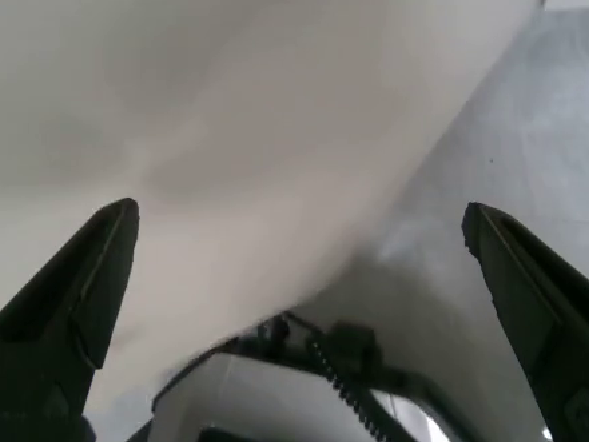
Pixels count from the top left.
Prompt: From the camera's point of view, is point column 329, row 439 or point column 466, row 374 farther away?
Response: Depth comparison of point column 466, row 374 and point column 329, row 439: the farther is point column 466, row 374.

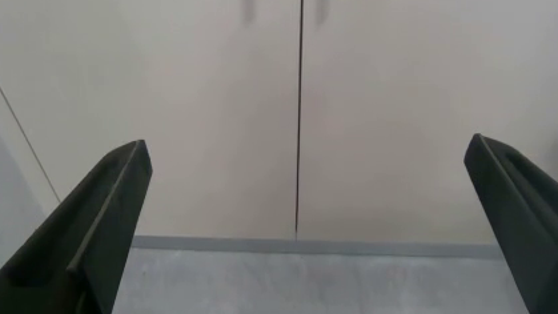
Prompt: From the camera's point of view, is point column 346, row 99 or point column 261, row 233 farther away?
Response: Depth comparison of point column 261, row 233 and point column 346, row 99: the farther is point column 261, row 233.

